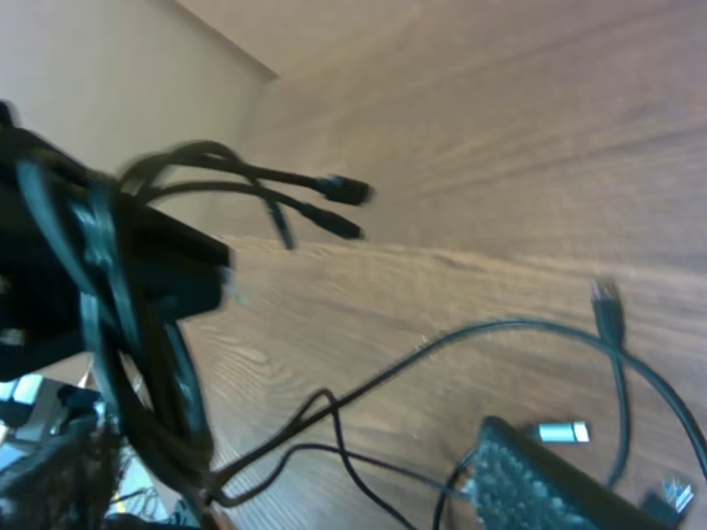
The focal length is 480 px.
Looking at this photo, what's the depth of the spot at pixel (433,127)?
(A) 46.0 inches (B) 100.0 inches (C) 21.2 inches (D) 217.3 inches
=> C
Is the spot at pixel (2,220) nearer to the camera than the spot at pixel (585,177), or the other way round?
(A) the spot at pixel (2,220) (B) the spot at pixel (585,177)
=> A
Let me know the depth of the spot at pixel (140,412).
(A) 1.9 inches (B) 0.5 inches (C) 1.0 inches (D) 3.9 inches
=> D
For this image, determine the depth of the spot at pixel (18,377).
(A) 5.4 inches (B) 10.5 inches (C) 2.8 inches
=> A
Can you tell how far the spot at pixel (84,127) is from the camera?
(A) 34.2 inches (B) 16.4 inches
=> A
What's the distance from my viewpoint to the spot at pixel (573,177)?
(A) 15.0 inches (B) 40.8 inches (C) 24.7 inches
=> A
